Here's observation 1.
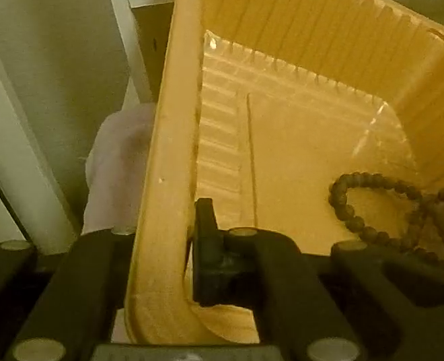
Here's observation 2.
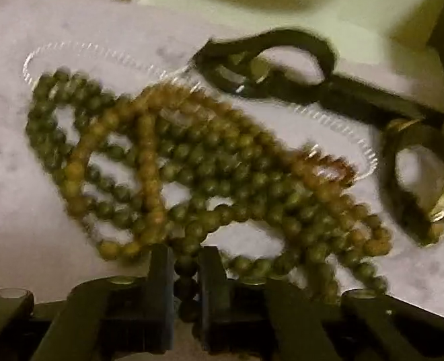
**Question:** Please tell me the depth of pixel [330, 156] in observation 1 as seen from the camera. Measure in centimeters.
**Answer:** approximately 28.3 cm

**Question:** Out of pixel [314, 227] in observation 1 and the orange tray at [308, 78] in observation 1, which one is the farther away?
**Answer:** the orange tray at [308, 78] in observation 1

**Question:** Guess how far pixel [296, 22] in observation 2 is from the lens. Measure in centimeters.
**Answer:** approximately 36.7 cm

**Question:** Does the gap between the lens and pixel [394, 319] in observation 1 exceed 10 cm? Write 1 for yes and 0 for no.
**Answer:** 0

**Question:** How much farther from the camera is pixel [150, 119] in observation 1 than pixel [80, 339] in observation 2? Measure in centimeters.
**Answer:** 29.4 cm

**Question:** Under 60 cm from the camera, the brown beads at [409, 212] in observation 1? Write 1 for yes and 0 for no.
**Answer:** 1

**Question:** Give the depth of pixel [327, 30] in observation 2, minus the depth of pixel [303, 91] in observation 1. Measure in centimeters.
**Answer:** 5.7 cm

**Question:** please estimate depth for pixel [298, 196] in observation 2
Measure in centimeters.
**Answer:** approximately 20.9 cm

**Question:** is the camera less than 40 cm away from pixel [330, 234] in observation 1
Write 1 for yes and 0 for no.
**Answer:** 1

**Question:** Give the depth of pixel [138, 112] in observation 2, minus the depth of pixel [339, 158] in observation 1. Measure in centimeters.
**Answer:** -6.7 cm

